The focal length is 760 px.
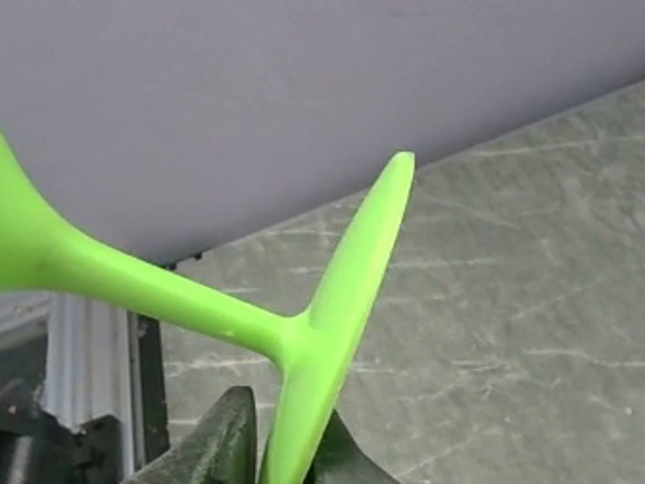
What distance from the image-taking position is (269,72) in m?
0.67

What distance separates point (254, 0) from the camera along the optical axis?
0.62 m

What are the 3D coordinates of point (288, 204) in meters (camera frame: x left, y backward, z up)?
(0.035, -0.783, 0.037)

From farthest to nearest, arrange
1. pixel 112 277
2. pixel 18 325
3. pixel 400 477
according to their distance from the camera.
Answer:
pixel 18 325 > pixel 400 477 > pixel 112 277

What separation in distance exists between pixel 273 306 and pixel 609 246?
29.3cm

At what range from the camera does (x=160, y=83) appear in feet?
2.15

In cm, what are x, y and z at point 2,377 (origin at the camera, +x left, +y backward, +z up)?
(34.6, -79.8, -14.6)

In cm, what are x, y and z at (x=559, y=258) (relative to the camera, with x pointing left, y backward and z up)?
(-19.5, -62.7, -1.4)

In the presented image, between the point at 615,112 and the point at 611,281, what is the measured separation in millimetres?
189

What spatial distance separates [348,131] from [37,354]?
0.41 metres

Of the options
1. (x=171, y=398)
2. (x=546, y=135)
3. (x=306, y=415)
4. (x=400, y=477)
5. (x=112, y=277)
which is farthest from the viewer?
(x=546, y=135)

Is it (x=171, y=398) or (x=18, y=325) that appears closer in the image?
(x=171, y=398)

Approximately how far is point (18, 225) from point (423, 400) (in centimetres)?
49.1

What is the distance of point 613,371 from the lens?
0.55m

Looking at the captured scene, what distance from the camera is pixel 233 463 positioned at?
0.12m

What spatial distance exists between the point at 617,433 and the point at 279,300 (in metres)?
0.31

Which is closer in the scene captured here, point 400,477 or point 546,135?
point 400,477

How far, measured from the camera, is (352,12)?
646mm

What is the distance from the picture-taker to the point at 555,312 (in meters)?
0.60

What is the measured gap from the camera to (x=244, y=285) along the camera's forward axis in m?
0.72

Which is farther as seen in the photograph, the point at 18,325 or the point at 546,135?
the point at 18,325

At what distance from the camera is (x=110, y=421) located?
0.65m

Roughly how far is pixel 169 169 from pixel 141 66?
113mm
